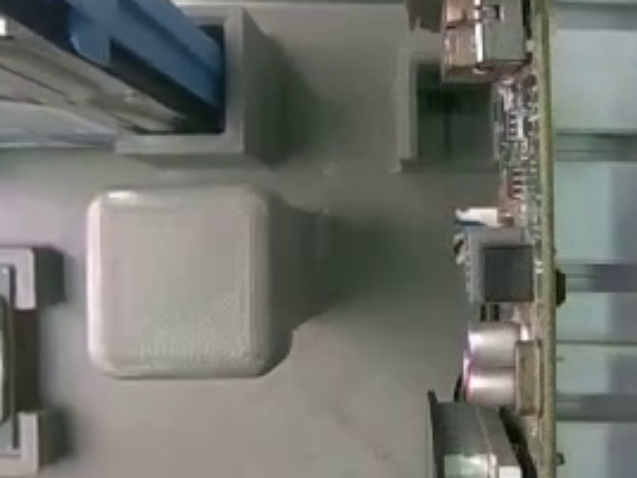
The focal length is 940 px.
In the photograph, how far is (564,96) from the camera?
10.92 inches

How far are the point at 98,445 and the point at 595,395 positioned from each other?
0.492ft

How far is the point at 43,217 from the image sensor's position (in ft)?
0.95

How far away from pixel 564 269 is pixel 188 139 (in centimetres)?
11.7

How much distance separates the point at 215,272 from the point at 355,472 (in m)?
0.15

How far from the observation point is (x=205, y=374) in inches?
5.63

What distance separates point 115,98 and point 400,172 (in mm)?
101

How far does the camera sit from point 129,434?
0.29 metres

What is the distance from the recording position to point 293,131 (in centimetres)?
28.2

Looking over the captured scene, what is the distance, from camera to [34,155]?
0.29 metres

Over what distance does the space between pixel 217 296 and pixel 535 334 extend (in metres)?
0.05

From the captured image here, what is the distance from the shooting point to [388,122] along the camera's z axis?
0.28 meters

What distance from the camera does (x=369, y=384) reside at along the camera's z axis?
279 millimetres

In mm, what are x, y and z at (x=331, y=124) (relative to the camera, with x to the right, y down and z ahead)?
(4, -34, 281)

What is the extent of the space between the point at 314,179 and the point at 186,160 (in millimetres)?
41

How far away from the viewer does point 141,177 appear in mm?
285

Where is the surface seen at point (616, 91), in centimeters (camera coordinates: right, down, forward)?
(9.0, -4.5, 27.5)

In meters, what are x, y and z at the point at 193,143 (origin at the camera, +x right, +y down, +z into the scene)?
(-0.031, -0.024, 0.246)
